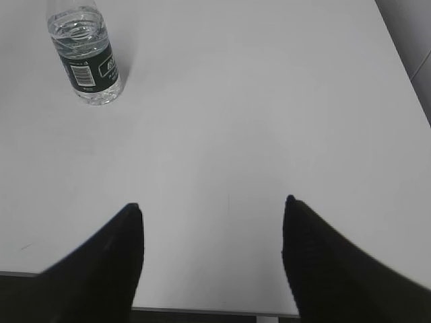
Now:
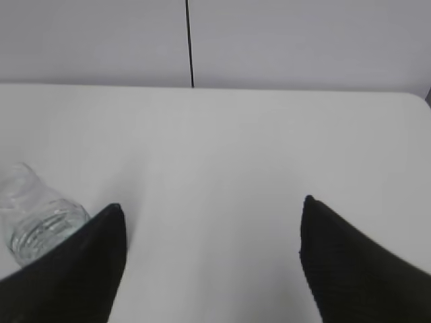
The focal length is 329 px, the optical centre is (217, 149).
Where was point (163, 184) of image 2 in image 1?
[152, 37]
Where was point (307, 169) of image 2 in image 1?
[267, 31]
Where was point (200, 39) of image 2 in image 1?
out of view
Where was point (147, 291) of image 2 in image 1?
[142, 96]
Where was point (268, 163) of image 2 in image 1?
[237, 26]
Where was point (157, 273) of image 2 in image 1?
[150, 87]
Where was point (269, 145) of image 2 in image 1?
[238, 14]
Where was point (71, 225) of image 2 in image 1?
[91, 15]
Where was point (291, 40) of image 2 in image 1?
out of view
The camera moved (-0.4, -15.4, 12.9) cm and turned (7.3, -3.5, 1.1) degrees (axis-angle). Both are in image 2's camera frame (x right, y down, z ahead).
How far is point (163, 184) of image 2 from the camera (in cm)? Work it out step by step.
Same point in image 1: (152, 37)
Lens distortion: small
Without the rotation = (152, 37) rotated by (-7.3, 3.5, -1.1) degrees = (173, 84)
Disparity in y = 84 − 184 = -100 px
Pixels from centre = 84 − 149 = -65 px
Depth = (focal length × move down − pixels from centre × move ahead) ÷ disparity = (329 × (-15.4) − (-65) × 12.9) ÷ (-100) = (-5066.6 − (-838.5)) ÷ (-100) = -4228.1 ÷ (-100) = 42.3 cm
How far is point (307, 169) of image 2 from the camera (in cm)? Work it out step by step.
Same point in image 1: (267, 31)
Lens distortion: small
Without the rotation = (267, 31) rotated by (-7.3, 3.5, -1.1) degrees = (284, 74)
Disparity in y = 74 − 169 = -95 px
Pixels from centre = 74 − 149 = -75 px
Depth = (focal length × move down − pixels from centre × move ahead) ÷ disparity = (329 × (-15.4) − (-75) × 12.9) ÷ (-95) = (-5066.6 − (-967.5)) ÷ (-95) = -4099.1 ÷ (-95) = 43.1 cm
